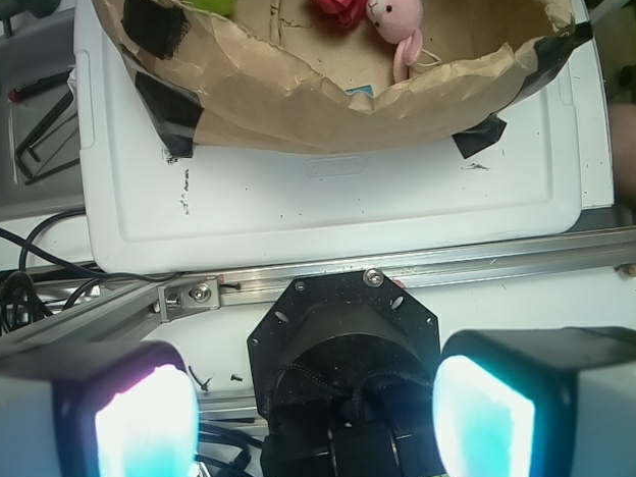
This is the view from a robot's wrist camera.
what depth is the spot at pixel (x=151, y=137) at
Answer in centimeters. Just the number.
27

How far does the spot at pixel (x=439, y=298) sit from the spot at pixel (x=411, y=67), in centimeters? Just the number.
19

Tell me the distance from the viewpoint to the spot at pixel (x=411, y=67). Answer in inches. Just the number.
10

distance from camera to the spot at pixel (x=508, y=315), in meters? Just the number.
0.29

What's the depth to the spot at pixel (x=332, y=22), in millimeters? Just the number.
267

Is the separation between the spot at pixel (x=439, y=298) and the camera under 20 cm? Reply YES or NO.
NO

